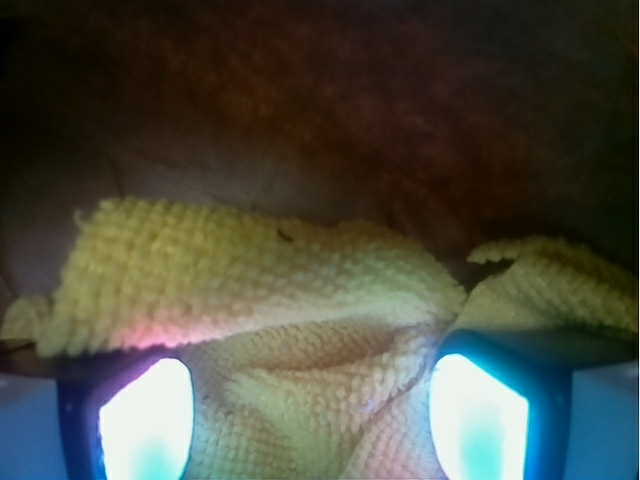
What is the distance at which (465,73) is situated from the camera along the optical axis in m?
0.074

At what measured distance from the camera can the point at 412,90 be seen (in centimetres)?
7.5

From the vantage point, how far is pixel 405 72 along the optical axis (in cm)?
7.4
